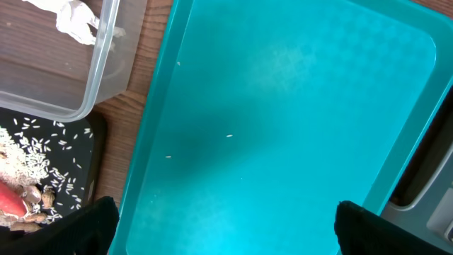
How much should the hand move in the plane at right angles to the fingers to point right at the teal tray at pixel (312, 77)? Just 3.7 in to the right and 0.4 in up.
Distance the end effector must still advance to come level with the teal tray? The teal tray: 7.1 in.
